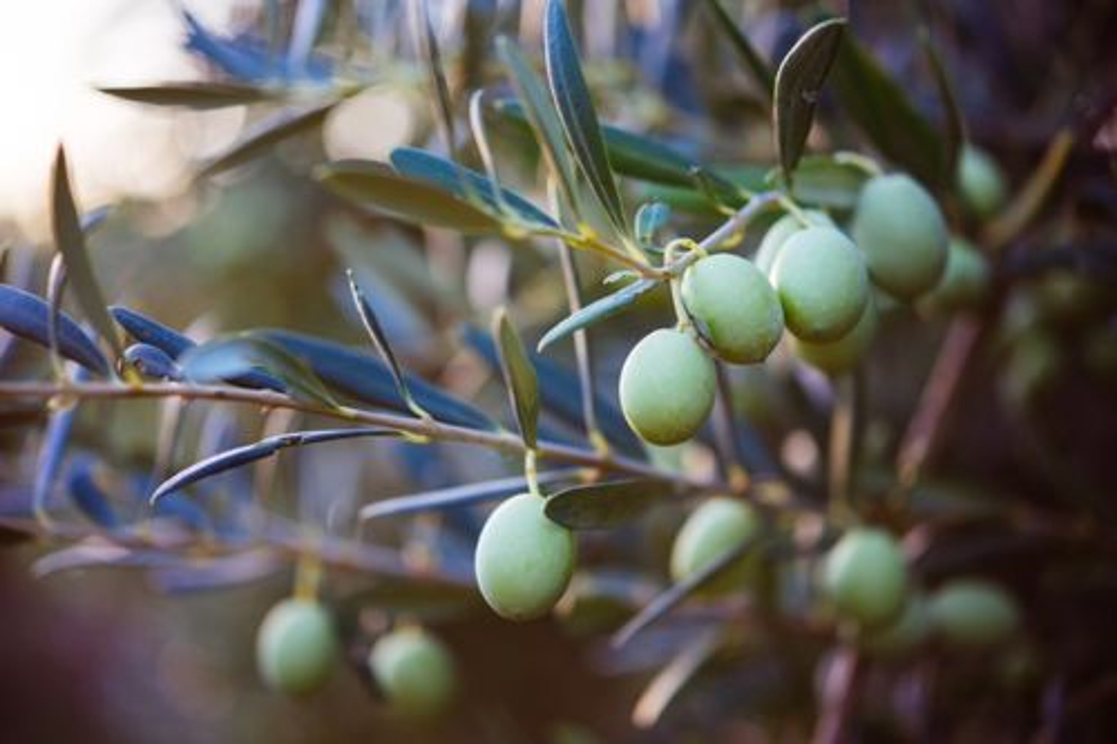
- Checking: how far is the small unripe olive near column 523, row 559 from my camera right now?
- Approx. 12.1 inches
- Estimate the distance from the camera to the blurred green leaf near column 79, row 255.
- Approx. 12.8 inches
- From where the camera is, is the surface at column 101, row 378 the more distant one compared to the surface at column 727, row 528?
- No
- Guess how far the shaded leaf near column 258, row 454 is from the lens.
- Approx. 12.4 inches
